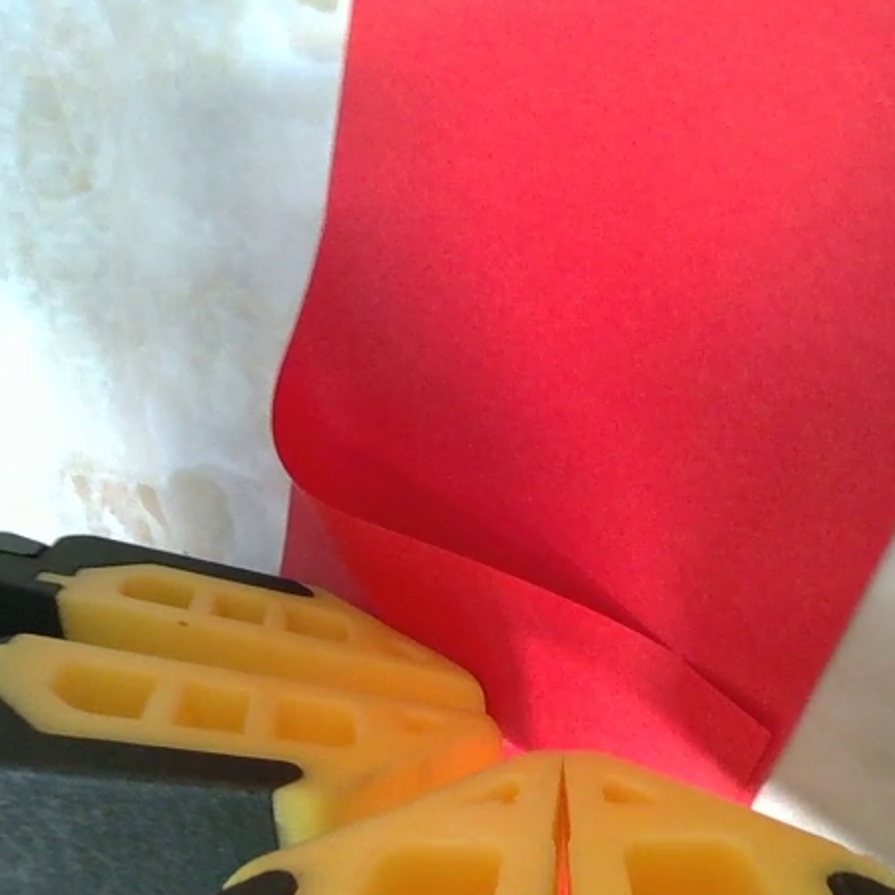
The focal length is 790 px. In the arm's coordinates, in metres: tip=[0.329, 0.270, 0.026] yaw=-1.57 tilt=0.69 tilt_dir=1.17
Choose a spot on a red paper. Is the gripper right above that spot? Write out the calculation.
Red paper: pixel (669, 279)
Where the gripper would land: (637, 734)
Gap right in the image: about 0.005 m
Gap up in the image: about 0.058 m
Image right, in the arm's axes = (cos(yaw), sin(yaw)) = (cos(-1.57), sin(-1.57)) = (0.001, -1.000)
Image up, in the arm's axes = (-sin(yaw), cos(yaw)) = (1.000, 0.001)
Move = gap right * image right + gap up * image up = 0.005 * (0.001, -1.000) + 0.058 * (1.000, 0.001) = (0.058, -0.005) m
New position = tip + move = (0.329, 0.270) + (0.058, -0.005) = (0.387, 0.265) m
Distance to move = sqrt(0.058^2 + (-0.005)^2) = 0.058 m
Lined up (within 0.02 m)? 0.058 >= 0.02, so no
